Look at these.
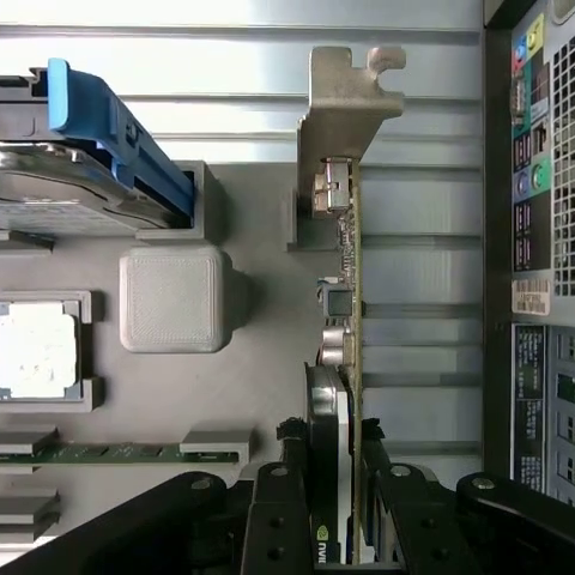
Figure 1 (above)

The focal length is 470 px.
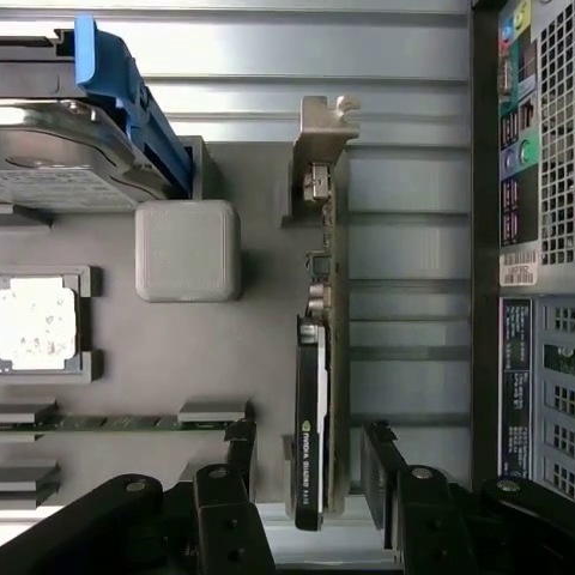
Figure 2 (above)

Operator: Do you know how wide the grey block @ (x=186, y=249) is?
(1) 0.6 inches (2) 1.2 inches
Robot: 2
